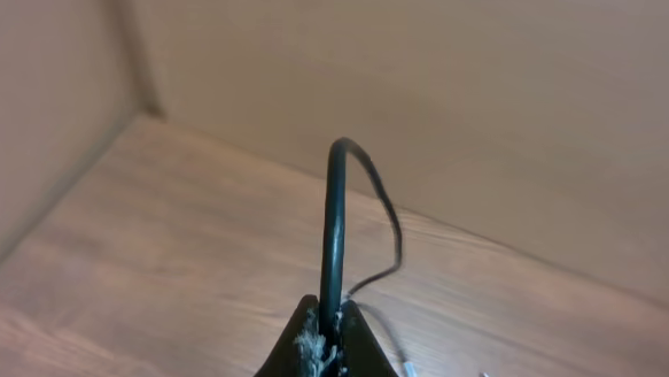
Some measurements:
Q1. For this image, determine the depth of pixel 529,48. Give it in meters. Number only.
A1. 0.397

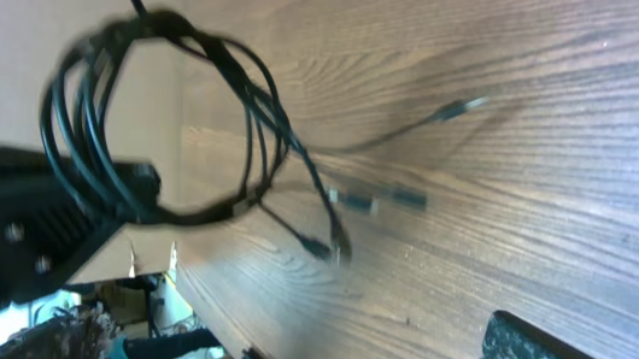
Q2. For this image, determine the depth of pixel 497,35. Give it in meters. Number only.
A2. 0.345

